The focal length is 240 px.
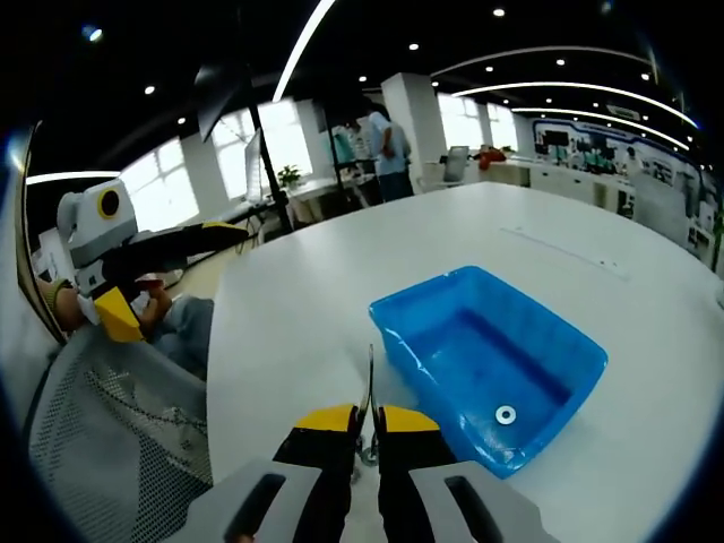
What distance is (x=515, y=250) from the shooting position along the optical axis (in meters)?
0.346

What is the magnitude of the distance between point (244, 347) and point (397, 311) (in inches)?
7.59

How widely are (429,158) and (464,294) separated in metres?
4.067

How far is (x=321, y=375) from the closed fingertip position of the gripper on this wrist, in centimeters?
10.0

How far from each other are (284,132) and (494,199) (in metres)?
4.139

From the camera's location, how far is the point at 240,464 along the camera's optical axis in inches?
5.28

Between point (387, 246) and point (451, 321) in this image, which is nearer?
point (451, 321)

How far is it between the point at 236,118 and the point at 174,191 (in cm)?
165.0

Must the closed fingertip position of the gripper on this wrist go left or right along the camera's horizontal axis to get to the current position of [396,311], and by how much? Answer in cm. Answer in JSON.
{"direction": "right", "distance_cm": 2.4}

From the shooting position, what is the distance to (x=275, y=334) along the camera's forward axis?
27.7cm

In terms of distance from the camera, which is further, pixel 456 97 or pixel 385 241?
pixel 456 97

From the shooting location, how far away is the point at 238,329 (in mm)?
299

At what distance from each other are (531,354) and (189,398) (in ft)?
1.117

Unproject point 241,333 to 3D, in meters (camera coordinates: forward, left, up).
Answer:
(0.291, 0.168, -0.060)

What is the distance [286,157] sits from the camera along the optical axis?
11.854 feet

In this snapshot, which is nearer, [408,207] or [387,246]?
[387,246]

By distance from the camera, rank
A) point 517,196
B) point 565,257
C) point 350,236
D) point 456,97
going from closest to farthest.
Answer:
point 565,257 < point 350,236 < point 517,196 < point 456,97

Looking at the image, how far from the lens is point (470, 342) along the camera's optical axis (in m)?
0.208

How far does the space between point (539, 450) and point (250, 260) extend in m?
0.621

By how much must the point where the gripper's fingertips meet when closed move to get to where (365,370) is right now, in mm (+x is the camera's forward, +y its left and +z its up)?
(83, 3, -12)

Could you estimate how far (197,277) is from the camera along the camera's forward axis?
2.858 metres

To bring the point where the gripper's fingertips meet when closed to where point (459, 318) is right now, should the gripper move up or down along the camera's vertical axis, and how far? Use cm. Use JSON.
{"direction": "up", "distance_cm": 3.1}

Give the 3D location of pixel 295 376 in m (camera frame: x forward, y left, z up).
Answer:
(0.215, 0.068, -0.085)

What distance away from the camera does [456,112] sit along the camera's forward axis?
4.019 m

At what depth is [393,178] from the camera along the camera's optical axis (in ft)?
6.665

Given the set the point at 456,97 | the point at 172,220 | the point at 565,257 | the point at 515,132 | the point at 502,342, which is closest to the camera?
the point at 502,342

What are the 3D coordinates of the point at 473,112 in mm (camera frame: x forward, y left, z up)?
(4223, -2663, 4356)
